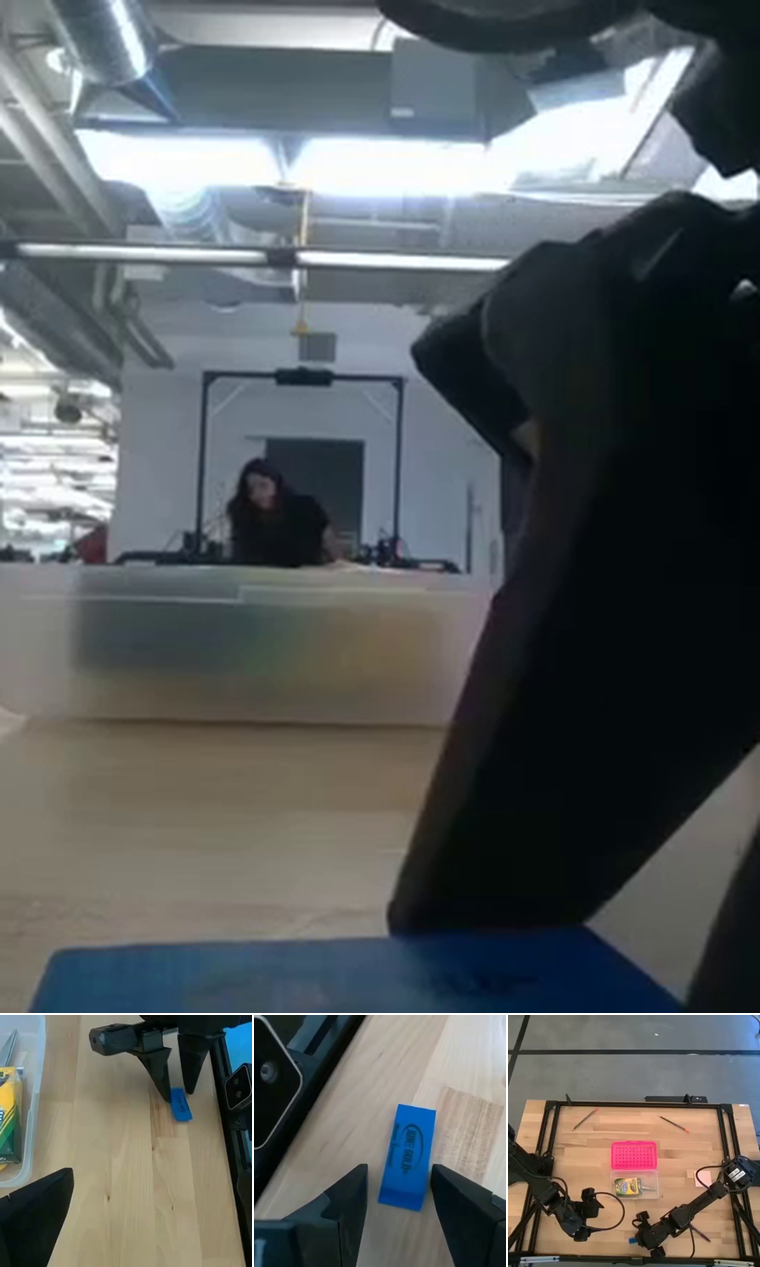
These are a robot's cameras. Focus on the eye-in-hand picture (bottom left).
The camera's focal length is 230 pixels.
Which side of the fingers is the eraser located at (181, 1104) on, and how far over?
(A) right 4.9 cm (B) left 4.9 cm
(A)
The scissors located at (8, 1050) is on the left or the right of the end effector?
(A) left (B) right
(A)
How far must the end effector move forward until its tips are level with the scissors located at (8, 1050)?
(A) 30.4 cm (B) 44.8 cm (C) 20.6 cm
(C)
